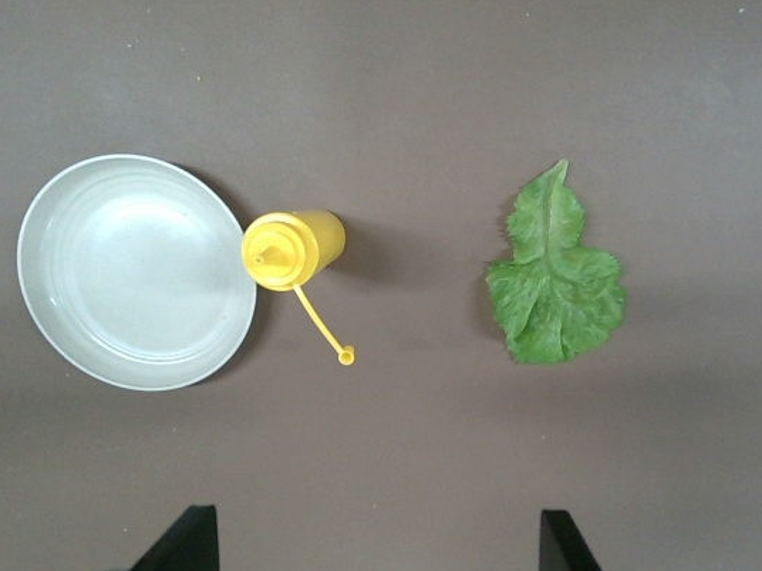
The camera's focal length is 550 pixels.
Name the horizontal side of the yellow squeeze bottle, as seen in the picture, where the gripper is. Right
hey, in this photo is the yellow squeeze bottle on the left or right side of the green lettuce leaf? Left
